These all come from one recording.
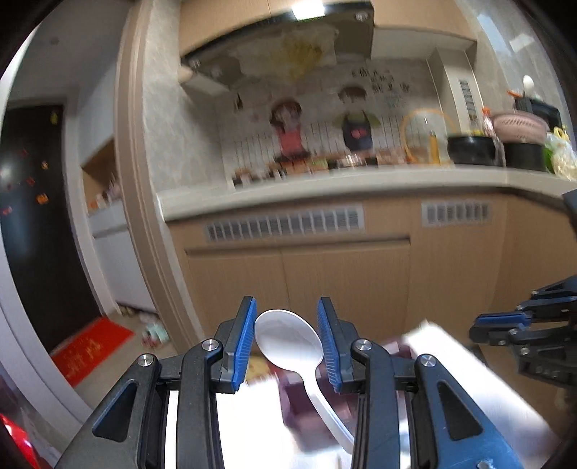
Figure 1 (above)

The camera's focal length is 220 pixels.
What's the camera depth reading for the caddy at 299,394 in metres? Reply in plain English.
The caddy at 299,394 is at a depth of 0.245 metres.
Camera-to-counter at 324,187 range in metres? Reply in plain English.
Measured from the camera, the counter at 324,187 is 0.641 metres away.
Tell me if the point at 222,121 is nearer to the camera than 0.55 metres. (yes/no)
no
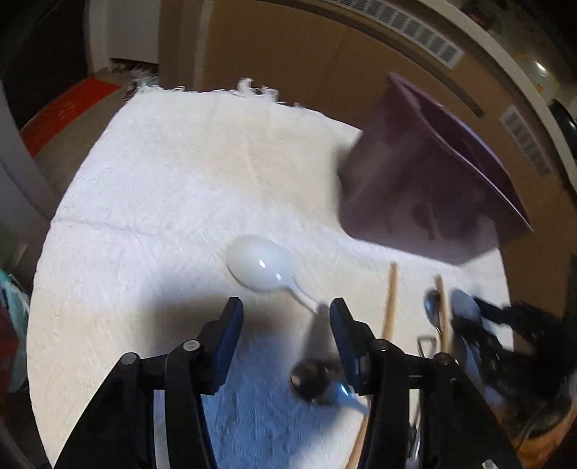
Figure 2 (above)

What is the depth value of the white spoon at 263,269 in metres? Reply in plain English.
In camera coordinates, the white spoon at 263,269 has a depth of 0.139 metres.
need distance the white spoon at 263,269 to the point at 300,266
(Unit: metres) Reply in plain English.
The white spoon at 263,269 and the point at 300,266 sit about 0.025 metres from each other.
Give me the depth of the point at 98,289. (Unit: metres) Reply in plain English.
The depth of the point at 98,289 is 0.102 metres.
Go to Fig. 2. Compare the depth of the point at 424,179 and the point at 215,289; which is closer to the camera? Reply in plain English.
The point at 424,179 and the point at 215,289 differ in depth, and the closer of them is the point at 424,179.
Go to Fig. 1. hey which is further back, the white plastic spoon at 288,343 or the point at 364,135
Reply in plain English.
Of the pair the white plastic spoon at 288,343 and the point at 364,135, the one farther out is the point at 364,135.
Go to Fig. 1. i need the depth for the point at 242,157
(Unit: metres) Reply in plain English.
The camera is separated from the point at 242,157 by 1.303 metres.
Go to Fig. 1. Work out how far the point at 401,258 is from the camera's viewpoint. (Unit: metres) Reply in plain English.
Seen from the camera, the point at 401,258 lies at a depth of 0.665 metres.
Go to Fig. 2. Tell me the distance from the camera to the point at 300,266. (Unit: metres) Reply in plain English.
The point at 300,266 lies at roughly 0.148 metres from the camera.
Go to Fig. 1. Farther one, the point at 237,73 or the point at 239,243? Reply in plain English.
Of the point at 237,73 and the point at 239,243, the one sitting further away is the point at 237,73.
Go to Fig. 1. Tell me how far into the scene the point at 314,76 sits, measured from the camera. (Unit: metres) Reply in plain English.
The depth of the point at 314,76 is 1.013 metres.
